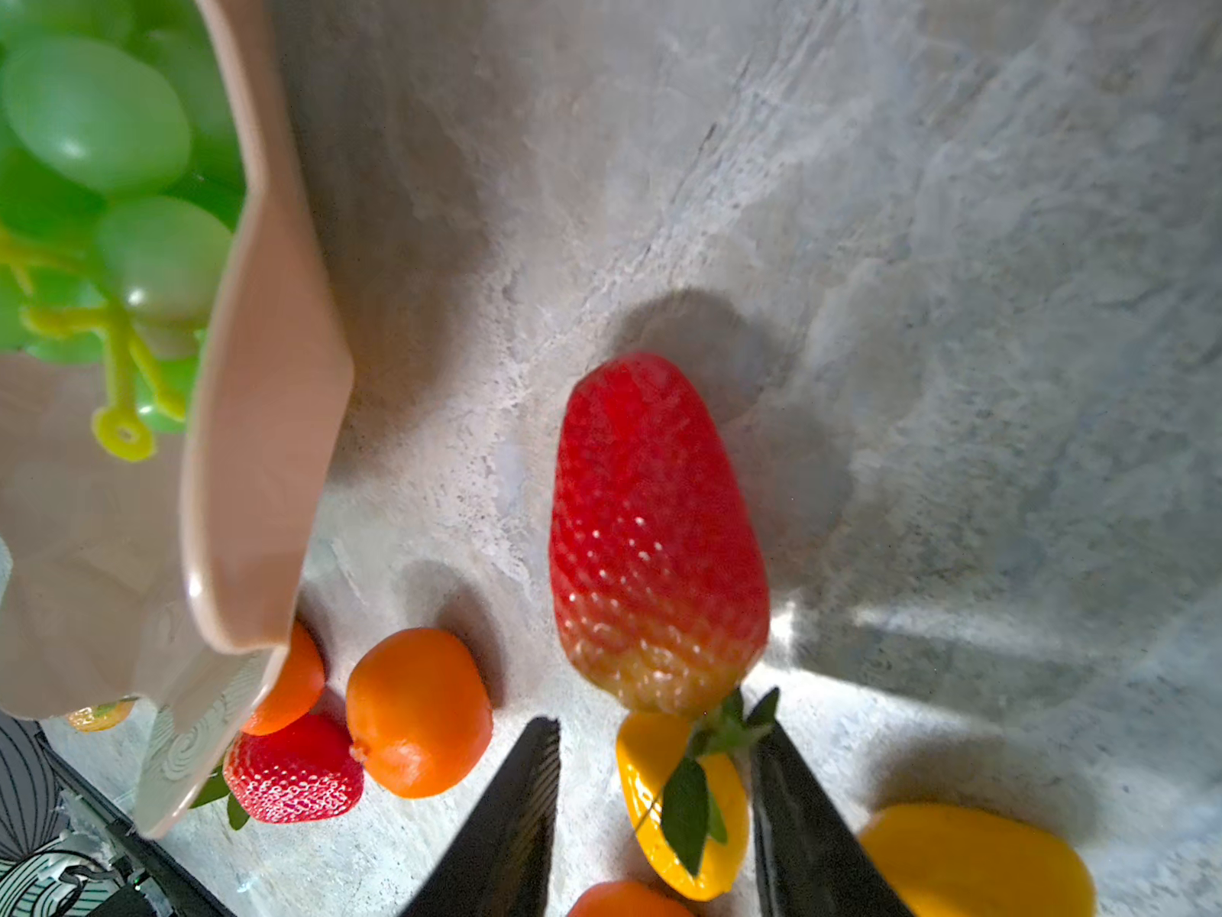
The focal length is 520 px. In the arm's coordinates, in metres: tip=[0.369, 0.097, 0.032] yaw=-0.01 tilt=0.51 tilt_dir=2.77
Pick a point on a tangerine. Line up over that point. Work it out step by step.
Tangerine: pixel (417, 704)
Spot straight below the gripper: (698, 658)
Gap right in the image ≈ -0.067 m
Gap up in the image ≈ -0.020 m
Image right, in the arm's axes = (cos(yaw), sin(yaw)) = (cos(-0.01), sin(-0.01)) = (1.000, -0.010)
Image up, in the arm's axes = (-sin(yaw), cos(yaw)) = (0.010, 1.000)
Move = gap right × image right + gap up × image up = -0.067 × (1.000, -0.010) + (-0.020) × (0.010, 1.000) = (-0.067, -0.019) m
Goal = tip + move = (0.369, 0.097) + (-0.067, -0.019) = (0.302, 0.078) m
Length of the move = √((-0.067)² + (-0.019)²) = 0.070 m
Lined up already (within 0.02 m)? 0.070 ≥ 0.02, so no
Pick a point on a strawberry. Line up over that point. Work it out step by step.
Strawberry: pixel (661, 600)
Spot straight below the gripper: (698, 658)
Gap right in the image ≈ 0.006 m (as if seen from straight overhead; perspective puts the point's pixel left of the landing spot)
Gap up in the image ≈ 0.034 m
Image right, in the arm's axes = (cos(yaw), sin(yaw)) = (cos(-0.01), sin(-0.01)) = (1.000, -0.010)
Image up, in the arm's axes = (-sin(yaw), cos(yaw)) = (0.010, 1.000)
Move = gap right × image right + gap up × image up = 0.006 × (1.000, -0.010) + 0.034 × (0.010, 1.000) = (0.006, 0.034) m
Goal = tip + move = (0.369, 0.097) + (0.006, 0.034) = (0.375, 0.131) m
Length of the move = √(0.006² + 0.034²) = 0.035 m
Lined up already (within 0.02 m)? 0.035 ≥ 0.02, so no
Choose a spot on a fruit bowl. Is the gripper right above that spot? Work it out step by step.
Fruit bowl: pixel (127, 632)
Spot straight below the gripper: (698, 658)
Gap right in the image ≈ -0.163 m
Gap up in the image ≈ -0.016 m (as if seen from straight overhead; perspective puts the point's pixel above the landing spot)
Image right, in the arm's axes = (cos(yaw), sin(yaw)) = (cos(-0.01), sin(-0.01)) = (1.000, -0.010)
Image up, in the arm's axes = (-sin(yaw), cos(yaw)) = (0.010, 1.000)
Move = gap right × image right + gap up × image up = -0.163 × (1.000, -0.010) + (-0.016) × (0.010, 1.000) = (-0.163, -0.014) m
Goal = tip + move = (0.369, 0.097) + (-0.163, -0.014) = (0.206, 0.083) m
Length of the move = √((-0.163)² + (-0.014)²) = 0.164 m
Lined up (within 0.02 m)? 0.164 ≥ 0.02, so no
